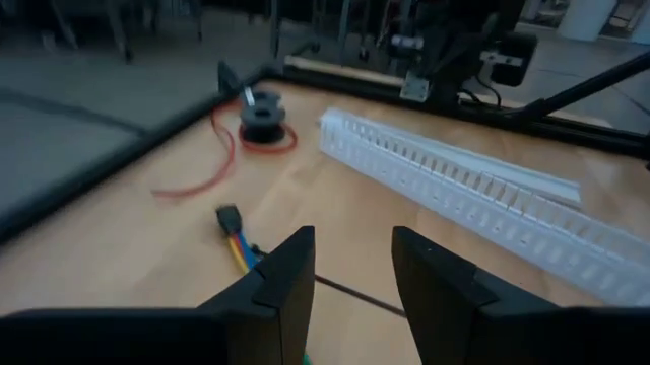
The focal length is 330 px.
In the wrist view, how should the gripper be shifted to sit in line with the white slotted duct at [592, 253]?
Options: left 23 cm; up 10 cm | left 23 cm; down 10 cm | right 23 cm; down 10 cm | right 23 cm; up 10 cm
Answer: right 23 cm; down 10 cm
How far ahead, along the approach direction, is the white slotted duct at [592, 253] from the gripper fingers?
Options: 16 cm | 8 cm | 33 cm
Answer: 16 cm
